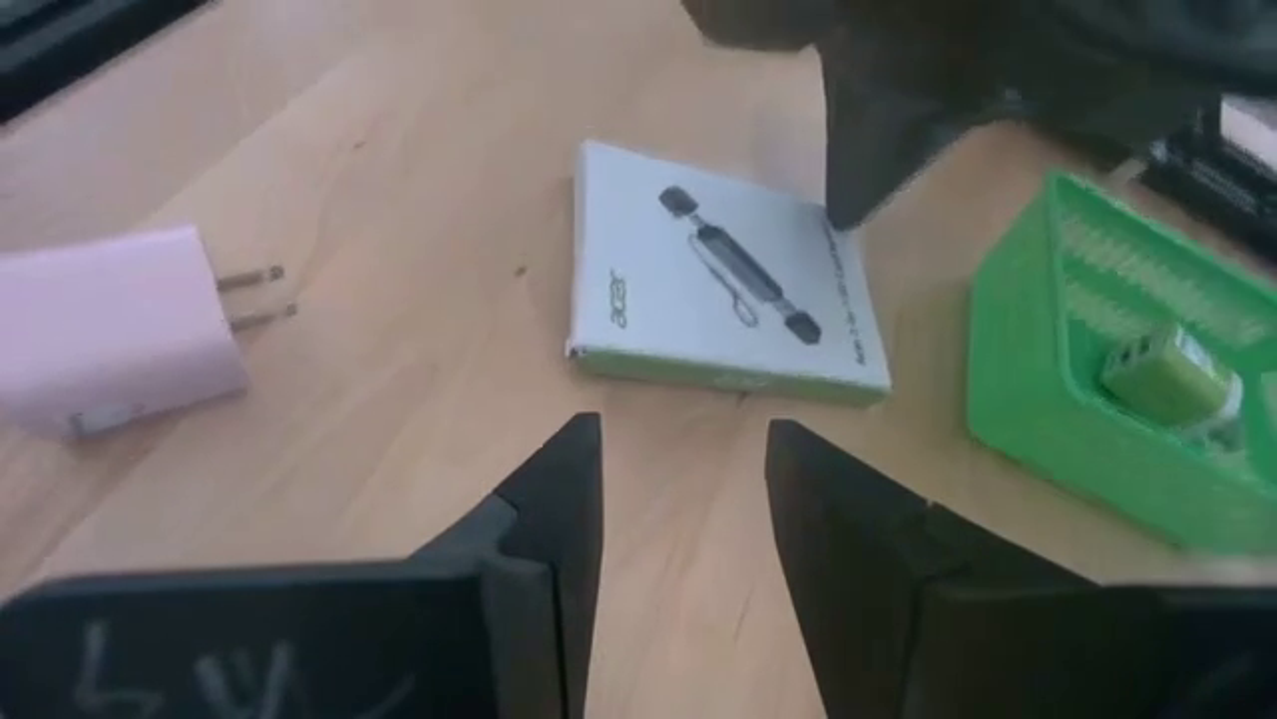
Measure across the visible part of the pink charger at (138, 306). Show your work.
Real size ≈ 4.2 cm
Opposite edges: (127, 236), (156, 411)
Size in pixels = sqrt((156 - 127)^2 + (411 - 236)^2) = 177 px
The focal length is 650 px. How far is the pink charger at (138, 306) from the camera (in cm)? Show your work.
Depth = focal length * real size / size in pixels = 650 * 4.2 / 177 = 15.4 cm
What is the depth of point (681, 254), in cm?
22.4
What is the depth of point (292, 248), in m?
0.192
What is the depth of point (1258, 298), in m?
0.273
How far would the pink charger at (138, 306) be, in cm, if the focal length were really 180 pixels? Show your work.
Depth = focal length * real size / size in pixels = 180 * 4.2 / 177 = 4.3 cm
